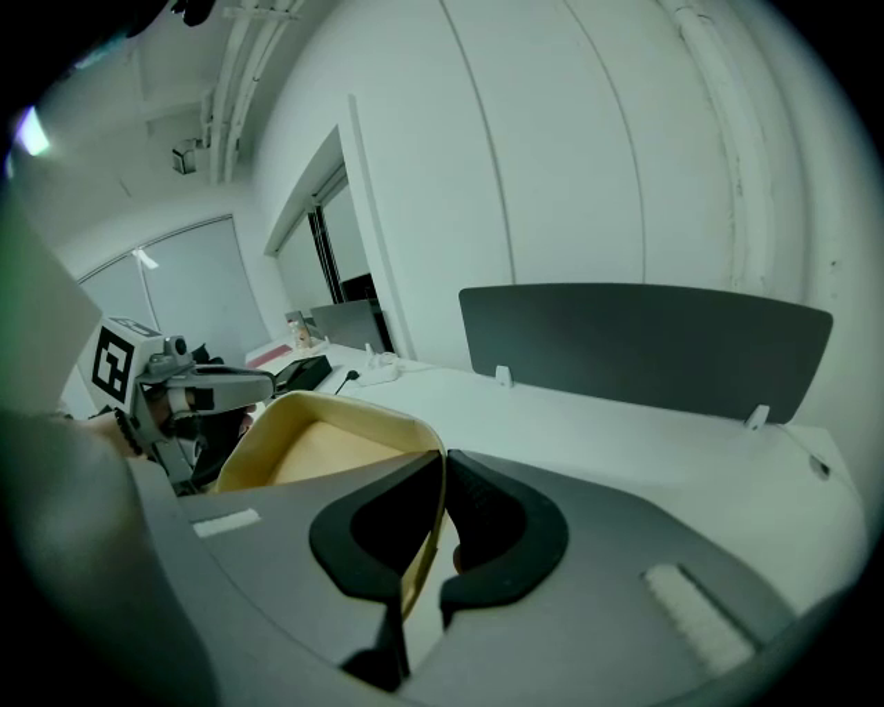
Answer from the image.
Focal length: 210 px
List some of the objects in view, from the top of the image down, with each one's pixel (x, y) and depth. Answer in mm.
1. dark gray desk divider: [350, 323]; 936 mm
2. small bottle: [300, 332]; 1111 mm
3. white power strip: [387, 373]; 683 mm
4. black box: [304, 374]; 704 mm

